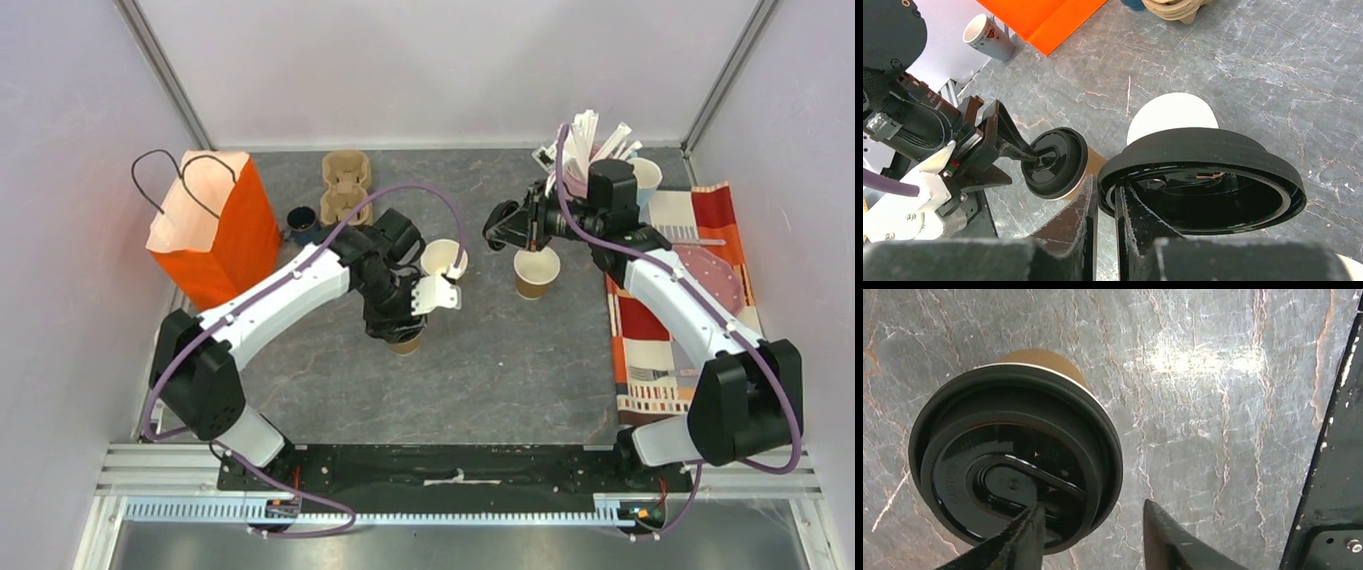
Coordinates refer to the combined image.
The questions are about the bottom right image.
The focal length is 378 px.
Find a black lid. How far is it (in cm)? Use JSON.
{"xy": [1015, 455], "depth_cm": 14.2}
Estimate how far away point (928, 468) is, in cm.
14.6
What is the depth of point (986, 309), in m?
0.216
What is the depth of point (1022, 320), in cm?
22.0
